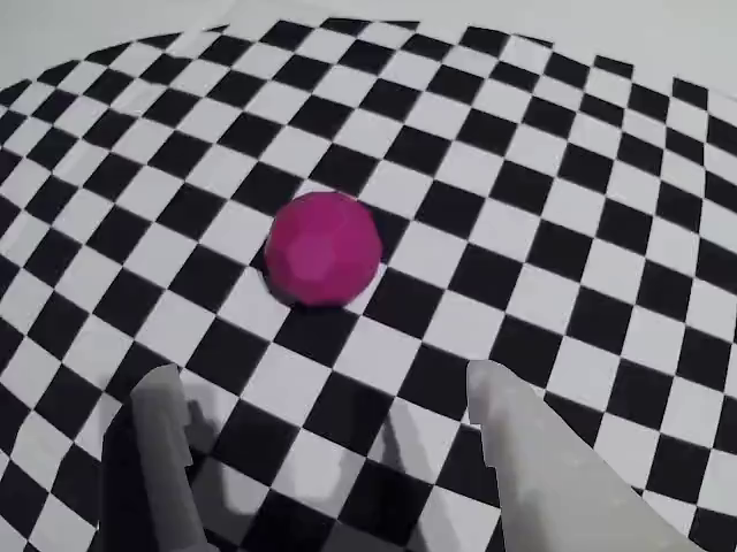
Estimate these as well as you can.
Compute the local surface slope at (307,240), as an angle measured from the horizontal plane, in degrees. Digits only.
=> 26
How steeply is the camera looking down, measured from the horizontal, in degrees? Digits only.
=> 59
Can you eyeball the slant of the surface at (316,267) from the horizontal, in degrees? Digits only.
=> 43
